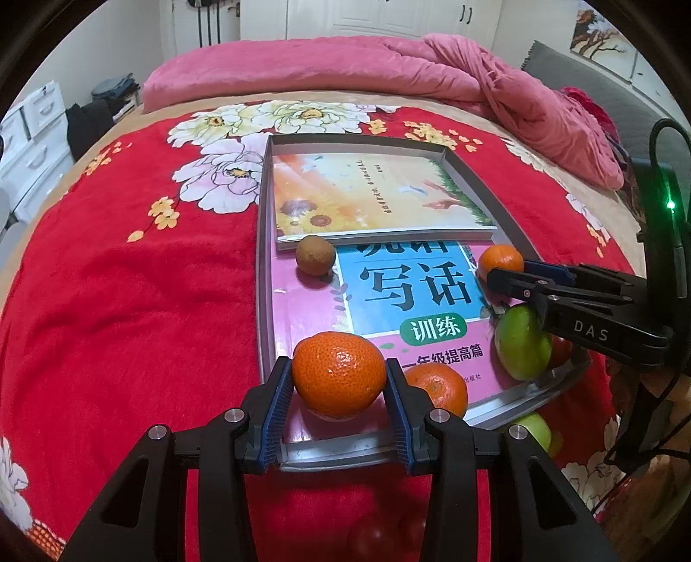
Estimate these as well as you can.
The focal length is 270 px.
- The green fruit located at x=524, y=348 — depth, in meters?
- 0.133 meters
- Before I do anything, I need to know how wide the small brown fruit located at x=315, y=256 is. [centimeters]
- 2.6 centimeters
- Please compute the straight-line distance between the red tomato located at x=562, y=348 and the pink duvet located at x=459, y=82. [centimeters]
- 72.4 centimeters
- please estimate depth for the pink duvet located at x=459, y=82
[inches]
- 19.3 inches
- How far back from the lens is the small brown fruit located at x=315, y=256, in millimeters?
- 166 millimeters
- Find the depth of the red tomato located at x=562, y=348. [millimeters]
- 138 millimeters
